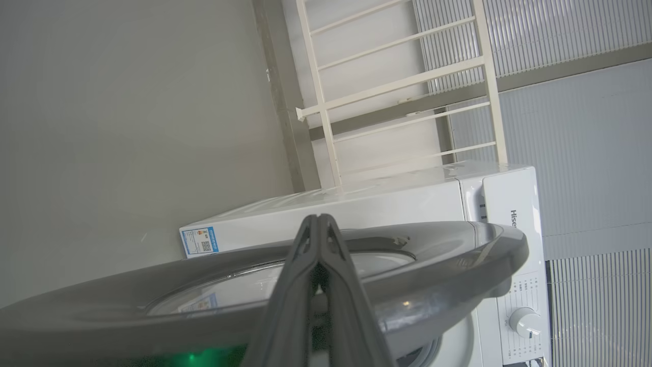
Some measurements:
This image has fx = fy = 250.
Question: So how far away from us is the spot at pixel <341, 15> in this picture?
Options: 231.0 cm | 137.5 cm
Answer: 137.5 cm

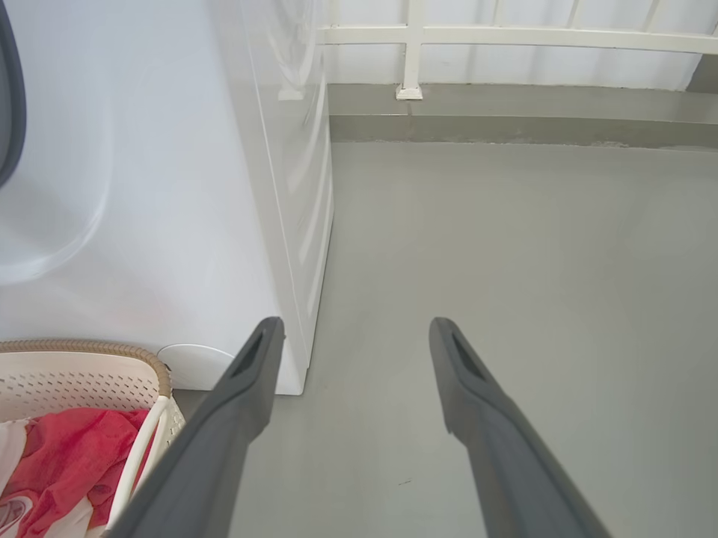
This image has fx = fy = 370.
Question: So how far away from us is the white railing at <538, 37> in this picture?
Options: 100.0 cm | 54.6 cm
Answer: 100.0 cm

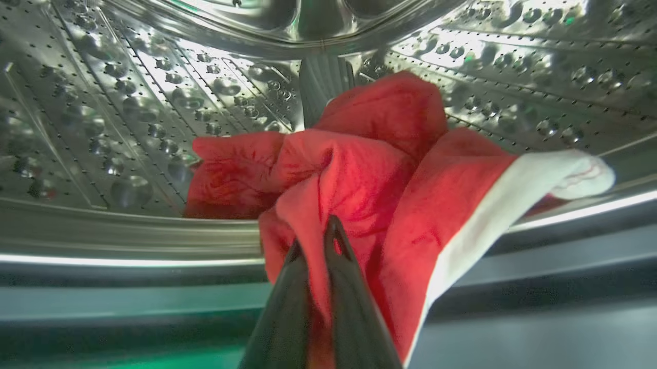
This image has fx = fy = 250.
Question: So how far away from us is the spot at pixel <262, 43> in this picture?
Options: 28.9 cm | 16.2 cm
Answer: 28.9 cm

